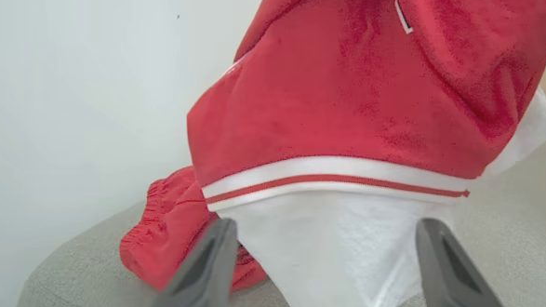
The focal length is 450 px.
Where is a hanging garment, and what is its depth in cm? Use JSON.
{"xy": [379, 49], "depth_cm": 21.5}
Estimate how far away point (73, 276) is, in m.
0.45
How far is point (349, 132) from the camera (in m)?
0.22
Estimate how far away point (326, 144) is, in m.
0.23
